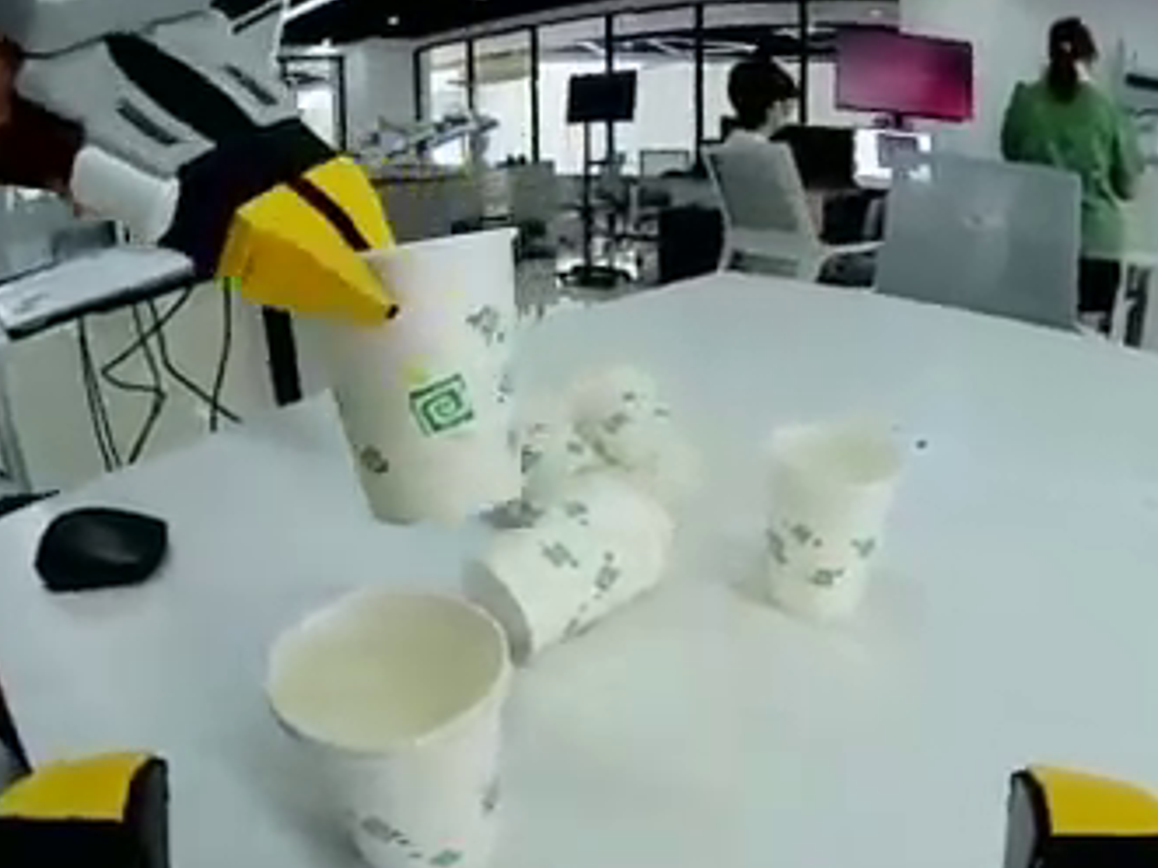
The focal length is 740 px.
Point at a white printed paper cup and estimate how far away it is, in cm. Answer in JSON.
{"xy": [425, 383], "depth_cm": 20.6}
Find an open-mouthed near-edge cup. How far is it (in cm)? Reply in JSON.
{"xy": [393, 722], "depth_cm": 18.6}
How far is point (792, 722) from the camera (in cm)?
29.0
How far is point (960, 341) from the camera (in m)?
0.865
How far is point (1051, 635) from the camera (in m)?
0.323
